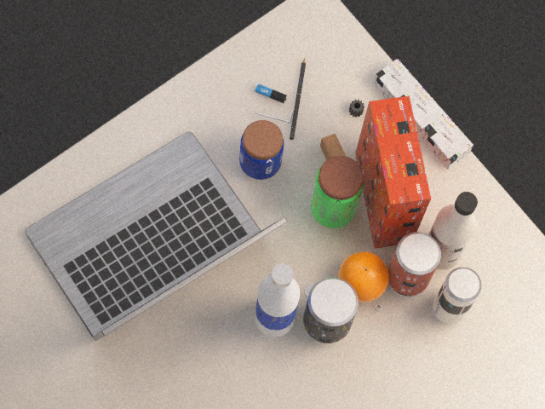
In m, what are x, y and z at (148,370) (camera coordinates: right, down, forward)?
(-0.185, 0.248, 2.237)

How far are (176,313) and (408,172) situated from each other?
16.54 inches

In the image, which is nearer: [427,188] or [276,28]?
[427,188]

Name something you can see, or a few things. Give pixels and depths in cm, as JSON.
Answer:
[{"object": "box", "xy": [425, 114], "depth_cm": 235.6}]

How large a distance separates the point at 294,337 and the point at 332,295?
0.413 feet

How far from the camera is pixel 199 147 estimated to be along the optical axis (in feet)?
7.698

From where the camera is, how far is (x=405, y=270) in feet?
7.167

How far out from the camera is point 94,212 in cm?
230.3

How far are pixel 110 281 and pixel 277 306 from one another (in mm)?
293

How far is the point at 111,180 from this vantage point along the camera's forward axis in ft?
7.617

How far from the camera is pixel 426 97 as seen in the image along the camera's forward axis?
7.762ft

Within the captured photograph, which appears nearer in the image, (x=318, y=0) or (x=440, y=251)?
(x=440, y=251)

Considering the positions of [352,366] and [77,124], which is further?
[77,124]

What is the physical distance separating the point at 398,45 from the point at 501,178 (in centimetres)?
39.6

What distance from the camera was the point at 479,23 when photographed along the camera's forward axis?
3.494 m

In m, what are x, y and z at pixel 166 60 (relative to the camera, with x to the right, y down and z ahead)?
(-0.243, -0.331, 3.425)

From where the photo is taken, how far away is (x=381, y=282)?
2236 mm

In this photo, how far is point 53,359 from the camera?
7.334 feet
